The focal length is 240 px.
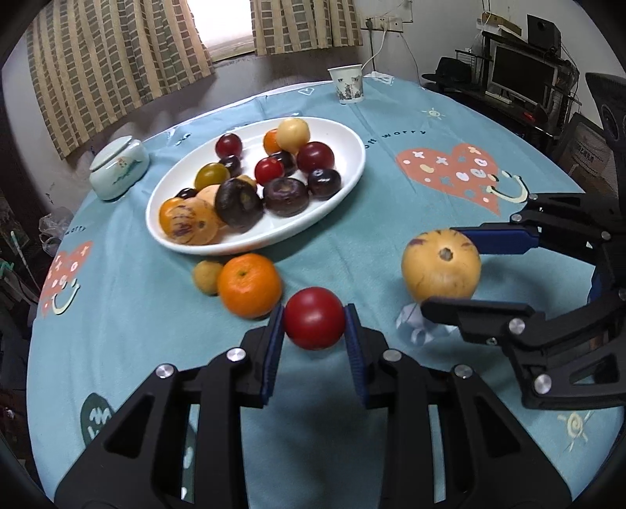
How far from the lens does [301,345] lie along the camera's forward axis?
0.111m

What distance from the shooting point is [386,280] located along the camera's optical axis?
0.167 metres

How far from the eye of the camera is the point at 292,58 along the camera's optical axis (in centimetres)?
82.4

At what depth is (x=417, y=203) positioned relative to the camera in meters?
0.212

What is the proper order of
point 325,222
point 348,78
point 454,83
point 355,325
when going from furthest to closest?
point 454,83 → point 348,78 → point 325,222 → point 355,325

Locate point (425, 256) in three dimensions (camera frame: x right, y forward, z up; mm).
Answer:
(55, 110, -4)

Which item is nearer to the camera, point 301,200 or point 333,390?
point 333,390

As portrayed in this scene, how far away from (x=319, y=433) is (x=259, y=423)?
0.035 metres

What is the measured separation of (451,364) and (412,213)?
13.4cm

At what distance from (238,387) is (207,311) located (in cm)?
11.8

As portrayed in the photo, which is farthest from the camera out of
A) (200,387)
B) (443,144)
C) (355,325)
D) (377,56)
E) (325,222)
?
(377,56)

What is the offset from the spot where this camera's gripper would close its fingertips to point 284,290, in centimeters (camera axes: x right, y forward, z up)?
(-2.0, 4.1, 0.4)

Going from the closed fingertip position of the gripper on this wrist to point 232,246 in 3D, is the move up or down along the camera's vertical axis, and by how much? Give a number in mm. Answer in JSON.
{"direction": "up", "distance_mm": 36}

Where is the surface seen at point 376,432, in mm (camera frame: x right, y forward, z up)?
(36, 102, -103)

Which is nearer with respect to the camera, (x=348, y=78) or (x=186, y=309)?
(x=186, y=309)

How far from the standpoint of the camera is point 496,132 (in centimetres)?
29.8

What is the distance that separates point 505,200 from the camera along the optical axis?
204mm

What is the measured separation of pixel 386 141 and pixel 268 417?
0.334 meters

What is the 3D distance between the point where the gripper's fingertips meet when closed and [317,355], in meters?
0.033

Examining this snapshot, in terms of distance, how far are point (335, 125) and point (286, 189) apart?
5.35 inches

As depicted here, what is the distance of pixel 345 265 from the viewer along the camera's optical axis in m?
0.178

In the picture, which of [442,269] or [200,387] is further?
[442,269]

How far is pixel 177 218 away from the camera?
0.165m

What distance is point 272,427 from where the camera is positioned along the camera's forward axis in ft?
0.362

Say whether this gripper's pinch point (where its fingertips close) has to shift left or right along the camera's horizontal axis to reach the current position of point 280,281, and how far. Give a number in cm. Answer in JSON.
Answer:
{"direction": "left", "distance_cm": 2.2}

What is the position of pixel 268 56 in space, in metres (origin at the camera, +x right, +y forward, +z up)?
(-0.192, 0.794, 0.837)

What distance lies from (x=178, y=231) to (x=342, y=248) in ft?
0.424
